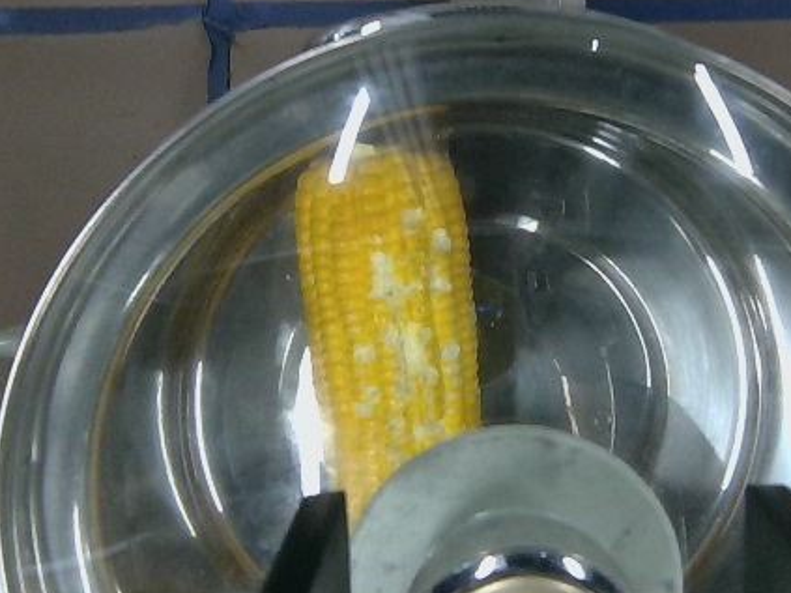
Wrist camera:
Prompt: In the image, to point at the pot at pixel (713, 298), up or down for the end effector?
Response: up

Prompt: what's the side-to-side gap from the fingers to the pot at pixel (713, 298)
Response: right 6.7 cm

